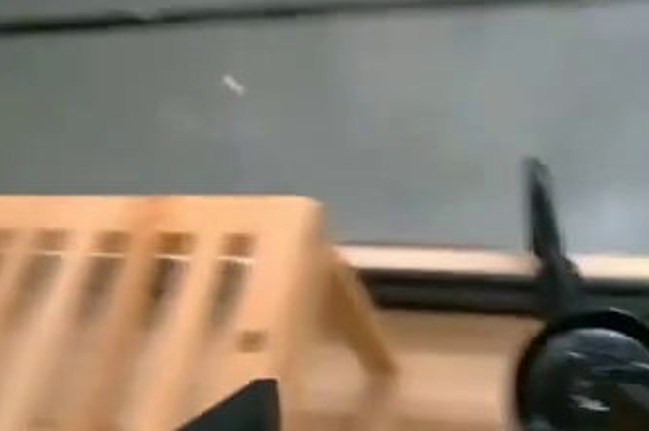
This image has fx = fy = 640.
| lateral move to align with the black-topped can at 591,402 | 4.6 cm right. |
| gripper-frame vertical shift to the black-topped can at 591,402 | 4.1 cm down. |
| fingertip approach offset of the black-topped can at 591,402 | 7.2 cm. |
